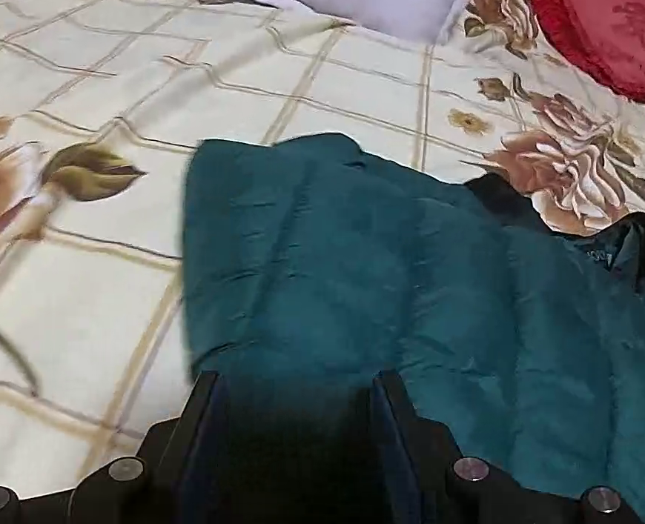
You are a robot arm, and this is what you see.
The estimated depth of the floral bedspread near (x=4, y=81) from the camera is 30.2 cm.
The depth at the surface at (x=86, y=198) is 24.3 cm.
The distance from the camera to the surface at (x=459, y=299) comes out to 15.8 cm.
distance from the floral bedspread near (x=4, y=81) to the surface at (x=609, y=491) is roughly 45.3 cm
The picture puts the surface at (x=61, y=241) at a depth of 22.0 cm.
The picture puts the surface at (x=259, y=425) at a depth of 11.7 cm.
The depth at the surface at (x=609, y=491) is 6.7 cm.
